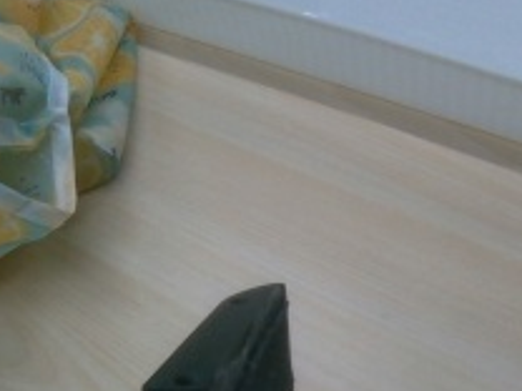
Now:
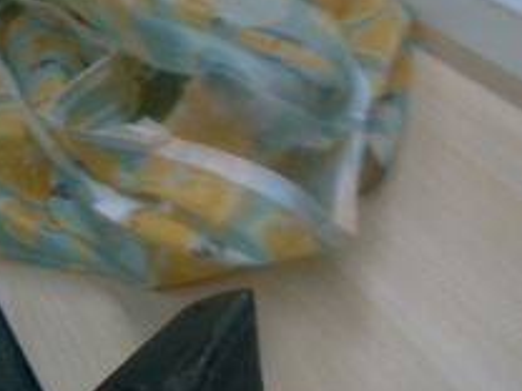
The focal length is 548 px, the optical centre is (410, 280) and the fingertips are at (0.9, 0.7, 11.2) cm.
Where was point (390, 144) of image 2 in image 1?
[116, 134]
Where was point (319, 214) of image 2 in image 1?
[19, 198]
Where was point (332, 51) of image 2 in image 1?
[18, 58]
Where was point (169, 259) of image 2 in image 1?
out of view
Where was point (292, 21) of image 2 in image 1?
out of view
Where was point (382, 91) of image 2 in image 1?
[90, 87]
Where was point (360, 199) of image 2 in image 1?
[78, 183]
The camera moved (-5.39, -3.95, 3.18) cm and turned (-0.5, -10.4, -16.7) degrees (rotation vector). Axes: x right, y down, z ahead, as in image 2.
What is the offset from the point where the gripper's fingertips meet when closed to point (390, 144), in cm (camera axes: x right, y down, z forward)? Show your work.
Match in image 1: (116, 134)
Lens distortion: small
With the camera's turn undone = (116, 134) rotated by (0.5, 10.4, 16.7) degrees = (282, 79)
Parallax in x = 282 - 390 = -108 px
Pixels from centre = 282 - 410 = -128 px
Depth = (focal length × move right - pixels from centre × move ahead) / parallax = (548 × (-5.39) - (-128) × 3.18) / (-108) = (-2953.72 - (-407.04)) / (-108) = -2546.68 / (-108) = 23.6 cm
Right of the camera = (x - centre x) × depth / focal length = (390 - 410) × 23.6 / 548 = -0.9 cm
Down from the camera = (y - centre y) × depth / focal length = (144 - 280) × 23.6 / 548 = -5.9 cm
From the fingertips = (right, down, depth) - fingertips = (-0.9, -5.9, 23.6) - (0.9, 0.7, 11.2) = (-1.8, -6.6, 12.4) cm
Between the fingers? no
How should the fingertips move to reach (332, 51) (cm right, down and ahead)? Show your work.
Match in image 1: (18, 58)
Lens distortion: small
With the camera's turn undone = (18, 58) rotated by (0.5, 10.4, 16.7) degrees = (221, -8)
Parallax in x = 221 - 332 = -111 px
Pixels from centre = 221 - 410 = -189 px
Depth = (focal length × move right - pixels from centre × move ahead) / parallax = (548 × (-5.39) - (-189) × 3.18) / (-111) = (-2953.72 - (-601.02)) / (-111) = -2352.7 / (-111) = 21.2 cm
Right of the camera = (x - centre x) × depth / focal length = (332 - 410) × 21.2 / 548 = -3.0 cm
Down from the camera = (y - centre y) × depth / focal length = (51 - 280) × 21.2 / 548 = -8.9 cm
From the fingertips = (right, down, depth) - fingertips = (-3.0, -8.9, 21.2) - (0.9, 0.7, 11.2) = (-3.9, -9.6, 10.0) cm
Between the fingers? no
